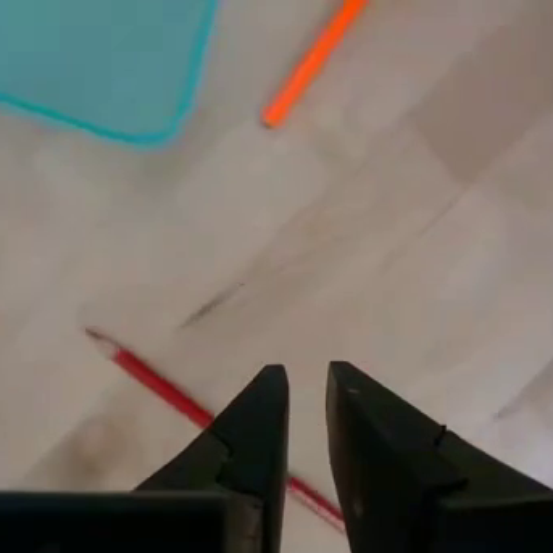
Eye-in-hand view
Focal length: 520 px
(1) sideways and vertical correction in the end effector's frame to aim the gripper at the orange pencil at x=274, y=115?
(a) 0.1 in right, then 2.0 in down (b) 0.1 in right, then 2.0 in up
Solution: b
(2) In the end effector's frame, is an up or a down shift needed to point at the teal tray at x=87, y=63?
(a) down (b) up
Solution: b
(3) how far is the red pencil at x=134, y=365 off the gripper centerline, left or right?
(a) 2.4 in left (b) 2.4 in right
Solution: a
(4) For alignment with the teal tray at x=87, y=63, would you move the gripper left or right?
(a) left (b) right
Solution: a
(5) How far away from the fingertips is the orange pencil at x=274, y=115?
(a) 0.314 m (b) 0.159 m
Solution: b
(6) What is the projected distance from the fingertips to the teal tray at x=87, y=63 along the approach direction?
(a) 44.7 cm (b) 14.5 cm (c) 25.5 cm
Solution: b
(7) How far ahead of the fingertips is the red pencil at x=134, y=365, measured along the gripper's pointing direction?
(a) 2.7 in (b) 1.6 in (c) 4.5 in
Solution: c
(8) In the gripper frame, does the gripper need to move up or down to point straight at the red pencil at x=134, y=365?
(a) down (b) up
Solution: a
